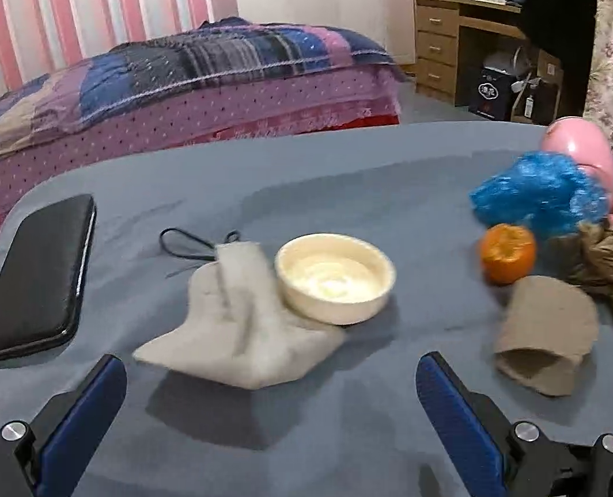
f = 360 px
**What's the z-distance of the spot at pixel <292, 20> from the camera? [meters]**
2.165 meters

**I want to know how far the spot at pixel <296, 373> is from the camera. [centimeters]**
14.9 centimeters

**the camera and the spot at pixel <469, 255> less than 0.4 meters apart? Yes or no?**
yes

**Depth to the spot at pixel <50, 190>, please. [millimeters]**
296 millimeters

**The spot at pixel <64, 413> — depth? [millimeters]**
65 millimeters

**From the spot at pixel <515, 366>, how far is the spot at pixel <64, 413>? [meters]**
0.182 meters

